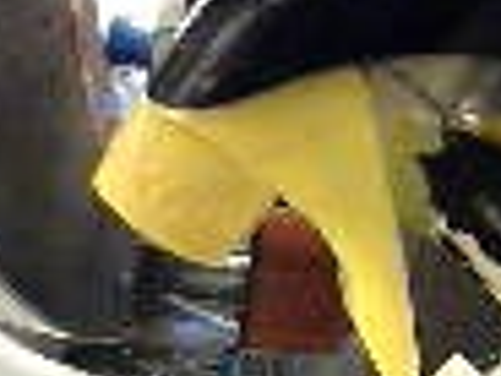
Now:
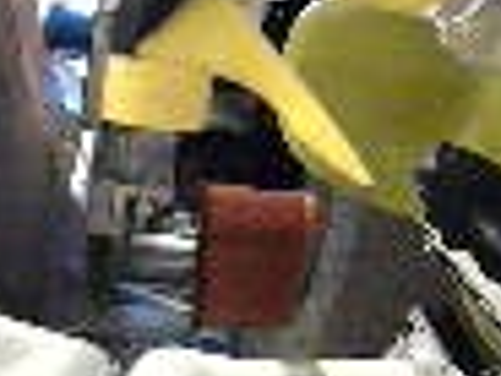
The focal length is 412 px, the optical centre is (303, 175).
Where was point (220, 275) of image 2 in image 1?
[268, 297]
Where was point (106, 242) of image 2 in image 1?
[154, 253]
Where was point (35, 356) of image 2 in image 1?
out of view
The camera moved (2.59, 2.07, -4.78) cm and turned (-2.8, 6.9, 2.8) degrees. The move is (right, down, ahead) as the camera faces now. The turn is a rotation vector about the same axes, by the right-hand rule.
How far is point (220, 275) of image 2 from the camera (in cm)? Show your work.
Same point in image 1: (268, 297)
Lens distortion: small
With the camera's turn undone = (268, 297) rotated by (2.8, -6.9, -2.8) degrees = (224, 280)
Disparity in y = 280 - 275 = 5 px, too small to triangulate
Depth by eye ≈ 301.0 cm
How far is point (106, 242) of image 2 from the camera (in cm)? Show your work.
Same point in image 1: (154, 253)
Lens distortion: too large to triangulate
Depth by eye ≈ 495.7 cm
